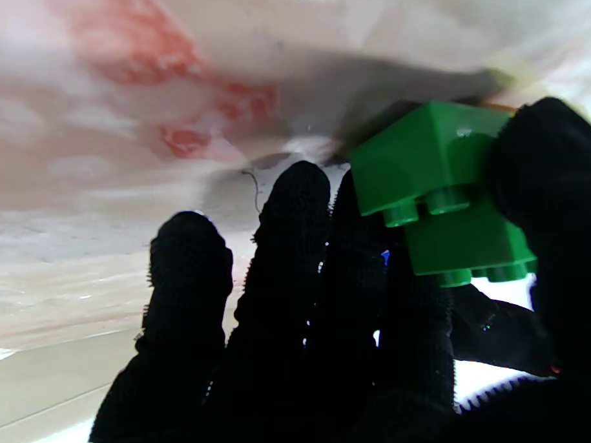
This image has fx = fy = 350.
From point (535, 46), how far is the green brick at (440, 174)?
3.4 cm
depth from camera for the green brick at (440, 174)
7.5 cm
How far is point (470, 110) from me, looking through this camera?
7.9 cm
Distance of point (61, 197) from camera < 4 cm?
nope
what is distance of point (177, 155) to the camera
8.6 cm
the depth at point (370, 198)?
9.4 cm
